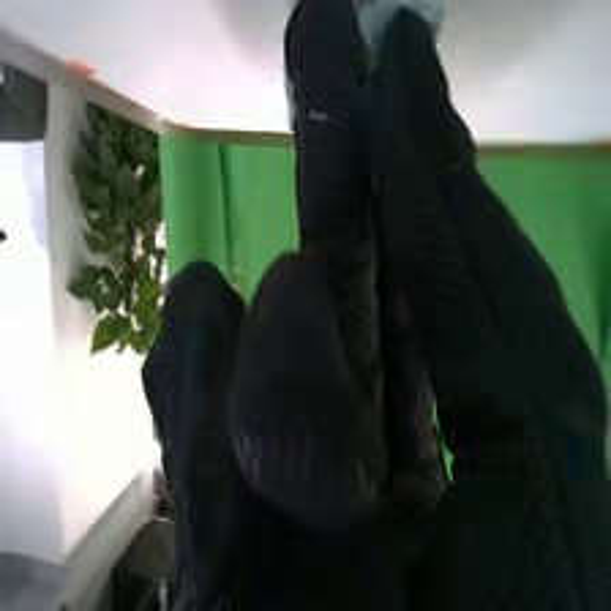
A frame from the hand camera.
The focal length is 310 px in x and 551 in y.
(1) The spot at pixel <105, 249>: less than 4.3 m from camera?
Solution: yes
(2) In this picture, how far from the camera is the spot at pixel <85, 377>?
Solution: approx. 2.50 m
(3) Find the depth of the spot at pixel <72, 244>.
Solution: approx. 2.34 m
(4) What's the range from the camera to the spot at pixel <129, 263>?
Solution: approx. 2.58 m
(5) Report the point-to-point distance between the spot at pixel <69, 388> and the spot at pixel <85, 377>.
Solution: approx. 0.13 m
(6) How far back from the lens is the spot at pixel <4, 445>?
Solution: approx. 2.31 m
